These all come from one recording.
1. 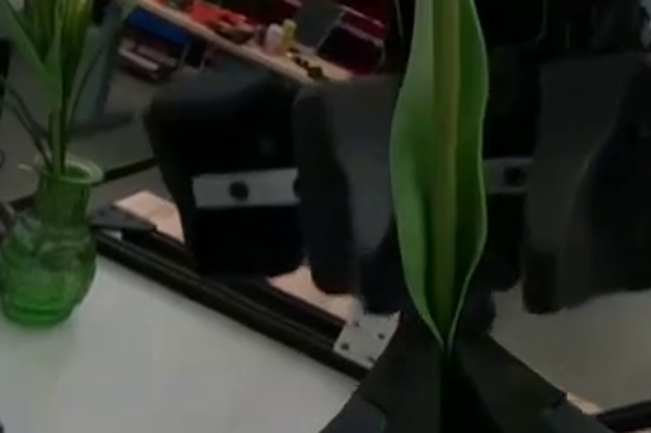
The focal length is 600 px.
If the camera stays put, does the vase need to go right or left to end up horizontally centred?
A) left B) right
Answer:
B) right
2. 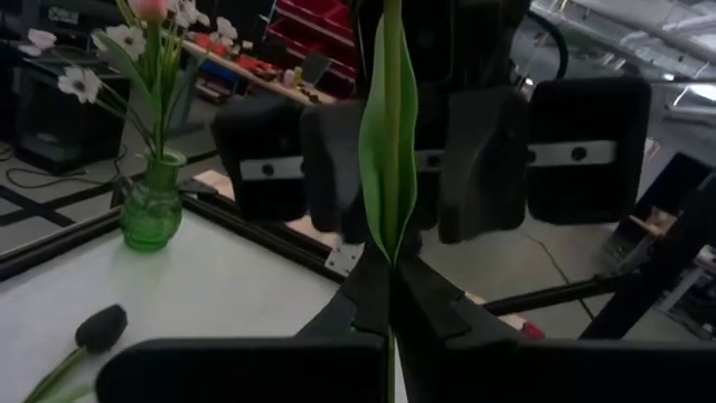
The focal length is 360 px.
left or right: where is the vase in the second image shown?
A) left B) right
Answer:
A) left
